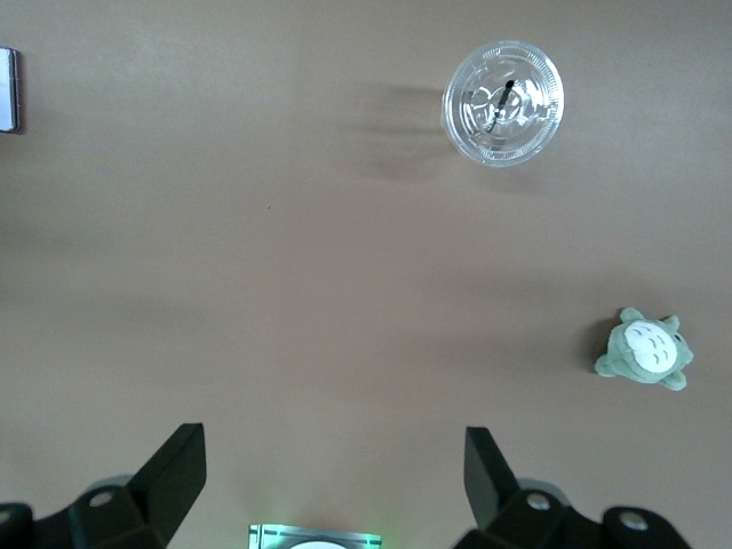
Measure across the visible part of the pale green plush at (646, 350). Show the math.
Actual size ≈ 7.4 cm
Opposite edges: (640, 381), (652, 320)
Size in the image = √((652 - 640)² + (381 - 320)²) = 62 px
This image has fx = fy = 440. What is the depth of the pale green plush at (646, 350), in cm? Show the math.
Depth = focal length × actual size / size in the image = 440 × 7.4 / 62 = 52.5 cm
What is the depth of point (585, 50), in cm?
48.2
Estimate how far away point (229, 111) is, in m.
0.496
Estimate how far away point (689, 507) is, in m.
0.644
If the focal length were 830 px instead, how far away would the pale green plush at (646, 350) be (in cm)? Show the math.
Depth = focal length × actual size / size in the image = 830 × 7.4 / 62 = 99.1 cm
